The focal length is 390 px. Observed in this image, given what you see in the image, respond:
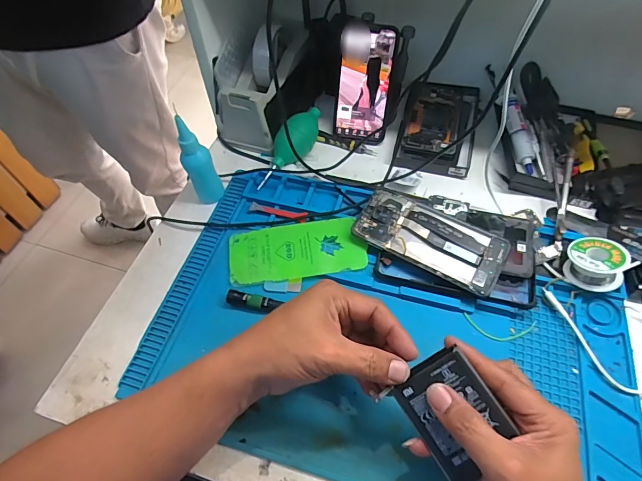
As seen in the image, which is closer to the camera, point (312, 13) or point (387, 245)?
point (387, 245)

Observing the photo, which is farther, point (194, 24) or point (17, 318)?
point (17, 318)

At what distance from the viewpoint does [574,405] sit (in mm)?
368

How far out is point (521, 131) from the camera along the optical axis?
0.506 metres

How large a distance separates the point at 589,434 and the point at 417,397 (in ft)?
0.581

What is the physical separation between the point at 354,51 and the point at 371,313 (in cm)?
35.5

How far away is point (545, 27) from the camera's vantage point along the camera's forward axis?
1.713ft

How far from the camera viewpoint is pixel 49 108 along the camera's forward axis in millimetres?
721

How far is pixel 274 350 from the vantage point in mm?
296

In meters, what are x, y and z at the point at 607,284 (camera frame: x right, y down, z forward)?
(0.304, 0.047, 0.417)

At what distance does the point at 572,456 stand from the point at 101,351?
419 millimetres

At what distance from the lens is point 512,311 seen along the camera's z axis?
0.420 metres

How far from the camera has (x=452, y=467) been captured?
297mm

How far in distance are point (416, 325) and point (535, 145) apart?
0.287 m

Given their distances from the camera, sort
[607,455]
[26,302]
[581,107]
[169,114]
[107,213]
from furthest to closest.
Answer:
[26,302] → [107,213] → [169,114] → [581,107] → [607,455]

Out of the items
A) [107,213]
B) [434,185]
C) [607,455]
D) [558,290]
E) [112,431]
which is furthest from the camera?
[107,213]

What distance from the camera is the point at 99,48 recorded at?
1.903 ft

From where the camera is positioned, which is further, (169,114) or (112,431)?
(169,114)

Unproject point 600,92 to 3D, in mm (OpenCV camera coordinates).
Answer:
(404, -213, 568)

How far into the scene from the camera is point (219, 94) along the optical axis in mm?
519

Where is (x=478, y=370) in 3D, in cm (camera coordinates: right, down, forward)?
(11.9, 9.8, 29.8)

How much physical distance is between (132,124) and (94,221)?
2.627ft

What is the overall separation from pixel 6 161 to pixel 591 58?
157.0cm
